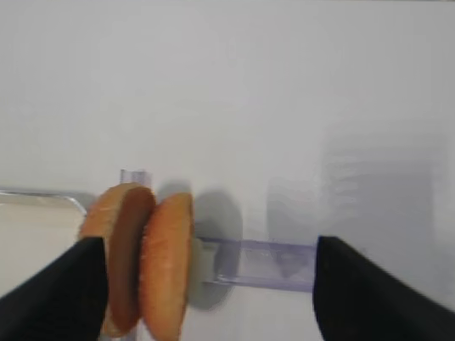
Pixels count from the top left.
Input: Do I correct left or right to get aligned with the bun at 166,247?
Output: left
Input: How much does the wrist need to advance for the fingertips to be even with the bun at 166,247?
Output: about 9.3 cm
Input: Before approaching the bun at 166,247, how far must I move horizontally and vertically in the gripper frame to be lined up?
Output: left: 2.3 cm, down: 5.0 cm
